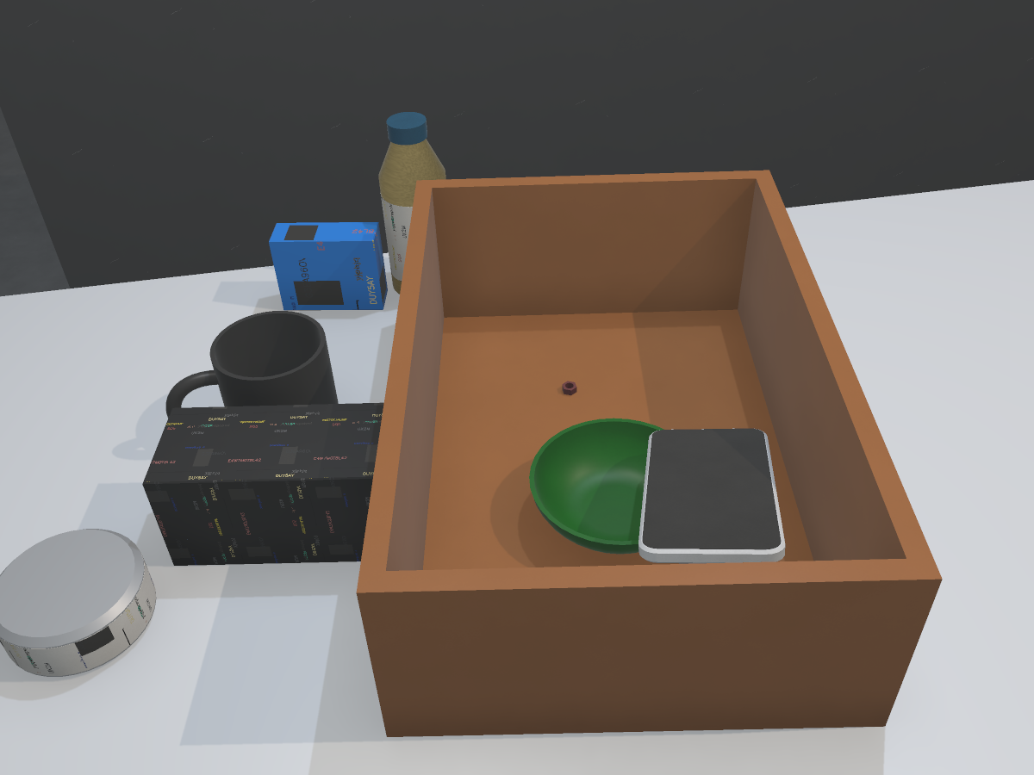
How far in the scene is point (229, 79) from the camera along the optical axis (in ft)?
3.533

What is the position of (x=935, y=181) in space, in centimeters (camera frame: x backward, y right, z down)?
(-131.6, 55.5, -27.4)

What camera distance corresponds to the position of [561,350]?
76.2 centimetres

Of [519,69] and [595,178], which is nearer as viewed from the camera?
[595,178]

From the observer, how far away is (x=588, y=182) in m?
0.723

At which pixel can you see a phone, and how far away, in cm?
(710, 499), 54.1 cm

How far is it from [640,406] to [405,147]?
26.4cm

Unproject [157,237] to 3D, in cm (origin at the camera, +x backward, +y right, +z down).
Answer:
(-118.2, -42.9, -17.9)

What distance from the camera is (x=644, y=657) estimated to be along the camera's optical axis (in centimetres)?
47.5

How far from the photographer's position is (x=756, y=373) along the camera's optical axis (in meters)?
0.734

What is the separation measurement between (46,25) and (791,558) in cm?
90.1

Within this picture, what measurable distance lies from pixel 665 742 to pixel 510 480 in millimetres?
205

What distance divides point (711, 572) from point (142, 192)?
92.2 centimetres

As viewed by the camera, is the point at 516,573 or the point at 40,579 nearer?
the point at 516,573

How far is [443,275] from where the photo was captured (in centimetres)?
77.3

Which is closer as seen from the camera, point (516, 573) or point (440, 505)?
point (516, 573)

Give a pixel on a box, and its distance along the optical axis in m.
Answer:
(264, 483), 0.565 m

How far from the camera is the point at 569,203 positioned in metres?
0.732

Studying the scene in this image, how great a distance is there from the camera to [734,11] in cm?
112.2
